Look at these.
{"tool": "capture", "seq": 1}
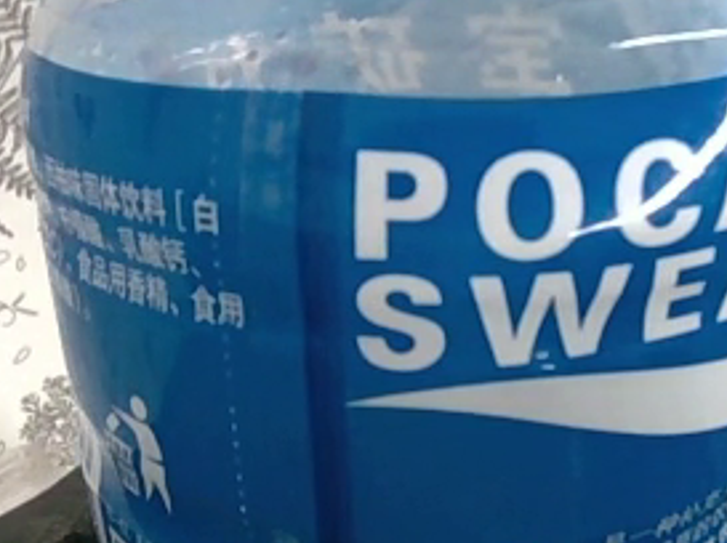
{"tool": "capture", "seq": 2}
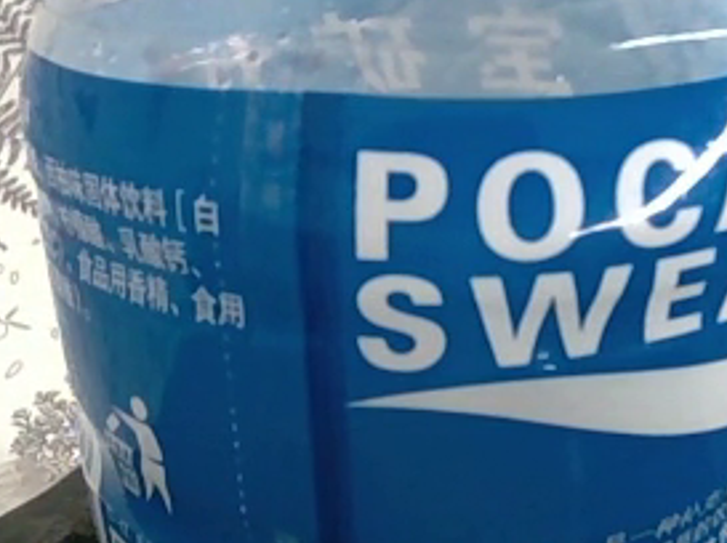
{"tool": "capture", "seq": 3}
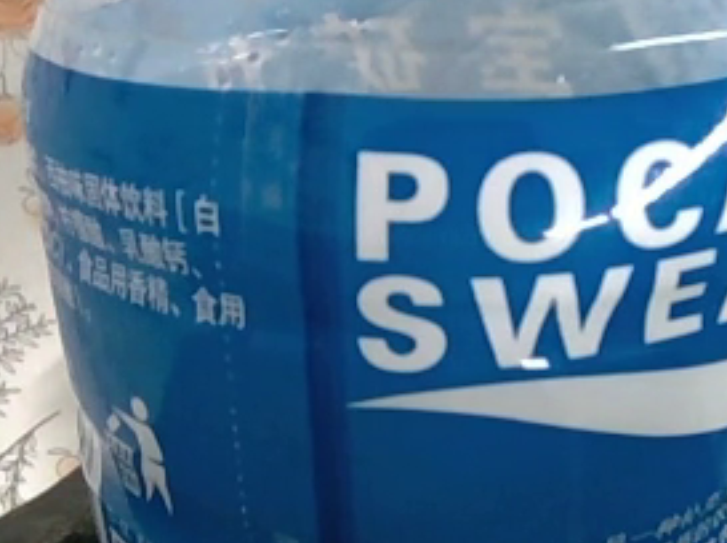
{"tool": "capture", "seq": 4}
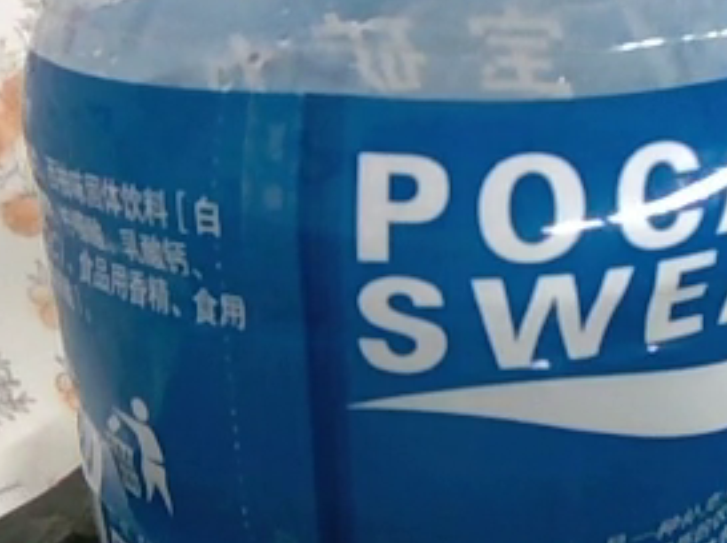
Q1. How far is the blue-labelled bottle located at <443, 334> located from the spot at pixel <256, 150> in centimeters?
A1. 1.5 centimetres

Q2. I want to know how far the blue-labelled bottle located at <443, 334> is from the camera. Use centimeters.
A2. 6.3 centimetres

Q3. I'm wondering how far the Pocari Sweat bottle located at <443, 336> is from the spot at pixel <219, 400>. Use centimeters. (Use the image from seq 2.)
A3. 1.6 centimetres

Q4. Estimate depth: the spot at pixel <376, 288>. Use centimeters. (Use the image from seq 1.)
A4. 6.2 centimetres

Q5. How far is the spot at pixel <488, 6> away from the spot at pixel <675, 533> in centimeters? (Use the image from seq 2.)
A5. 4.0 centimetres

